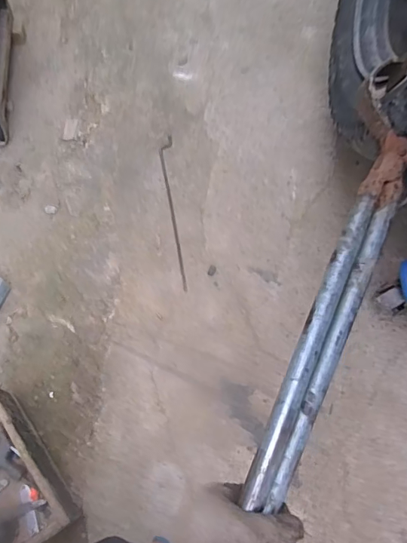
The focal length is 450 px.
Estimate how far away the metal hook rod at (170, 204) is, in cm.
79.4
